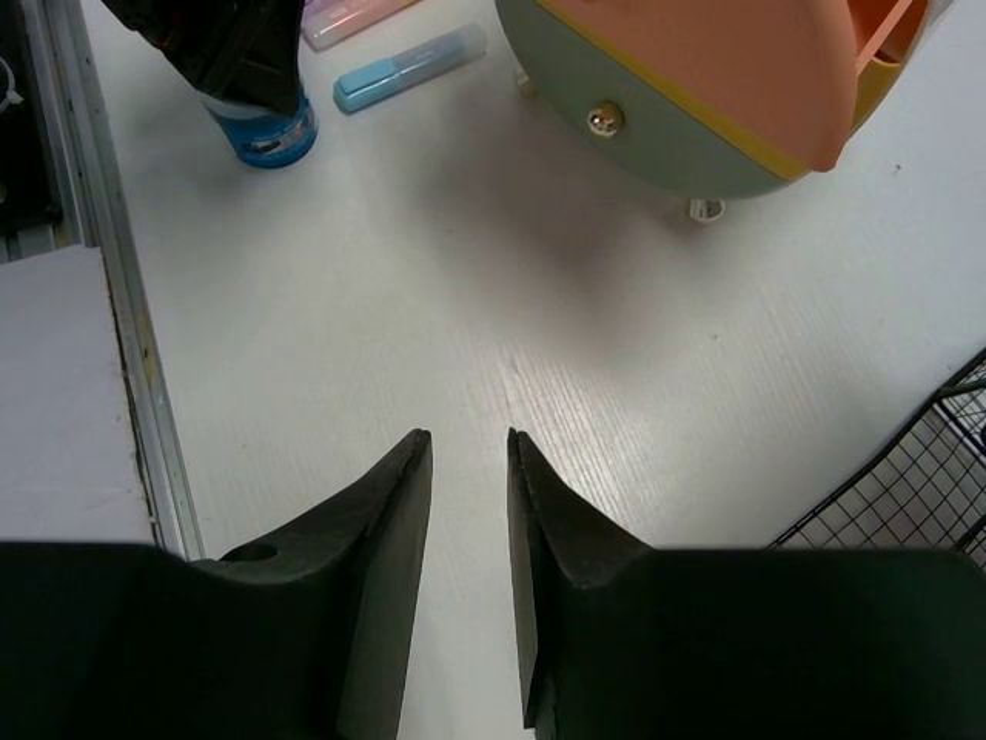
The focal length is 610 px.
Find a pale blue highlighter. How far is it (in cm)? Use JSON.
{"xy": [385, 77], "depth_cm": 42.5}
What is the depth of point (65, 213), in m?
0.40
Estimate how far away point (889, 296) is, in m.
0.41
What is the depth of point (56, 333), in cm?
37.5
